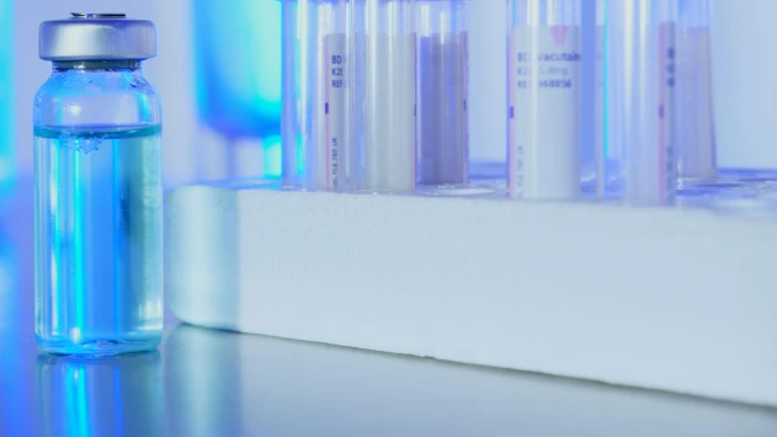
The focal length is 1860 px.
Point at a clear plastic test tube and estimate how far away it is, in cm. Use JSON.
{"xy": [543, 24], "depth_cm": 33.2}
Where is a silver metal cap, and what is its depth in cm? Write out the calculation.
Position in the image: (97, 38)
Endpoints: (41, 38), (155, 37)
Size in pixels = √((155 - 41)² + (38 - 37)²) = 114 px
True size ≈ 2.0 cm
Distance from the camera = focal length · true size / size in pixels = 1860 · 2.0 / 114 = 32.6 cm
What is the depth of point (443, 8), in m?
0.371
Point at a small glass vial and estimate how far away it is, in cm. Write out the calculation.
Position in the image: (97, 190)
Endpoints: (97, 15), (97, 355)
Size in pixels = 355 - 15 = 340 px
True size ≈ 6.1 cm
Distance from the camera = focal length · true size / size in pixels = 1860 · 6.1 / 340 = 33.4 cm
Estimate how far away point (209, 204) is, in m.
0.359
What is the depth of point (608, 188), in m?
0.326
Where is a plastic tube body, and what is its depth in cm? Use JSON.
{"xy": [638, 91], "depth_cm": 32.1}
